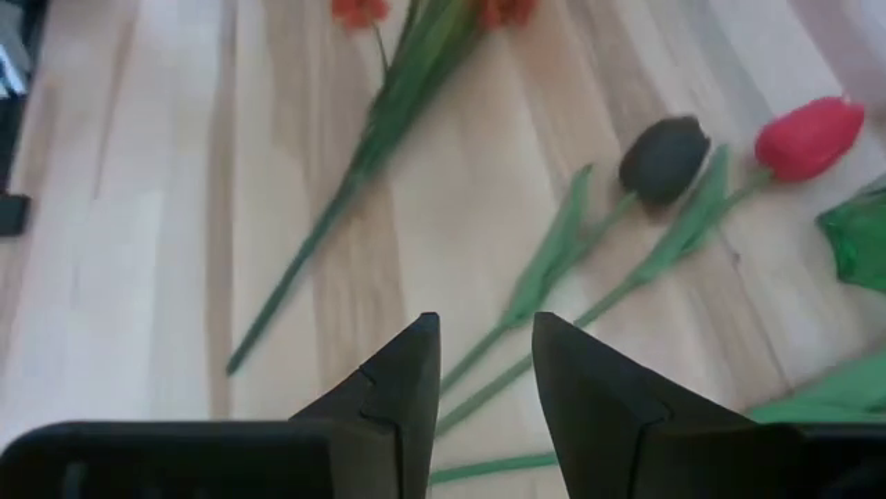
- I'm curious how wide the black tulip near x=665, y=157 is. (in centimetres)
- Roughly 4.5 centimetres.
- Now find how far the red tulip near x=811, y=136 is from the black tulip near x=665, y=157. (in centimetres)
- It's about 7.0 centimetres.
